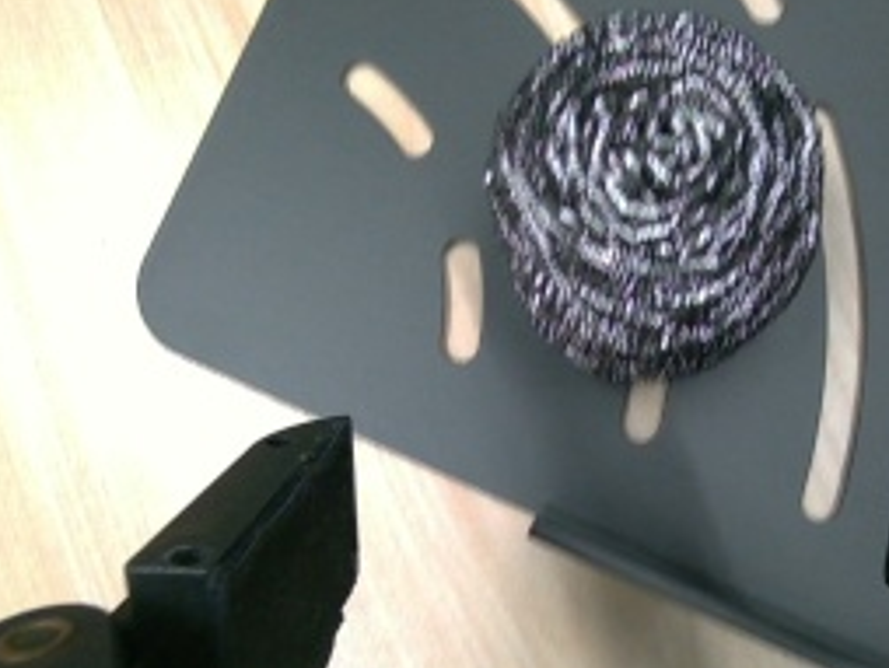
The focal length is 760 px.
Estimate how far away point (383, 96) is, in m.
0.163
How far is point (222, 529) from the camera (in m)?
0.070
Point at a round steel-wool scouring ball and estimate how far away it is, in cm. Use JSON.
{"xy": [656, 169], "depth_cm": 12.2}
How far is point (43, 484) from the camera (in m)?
0.162
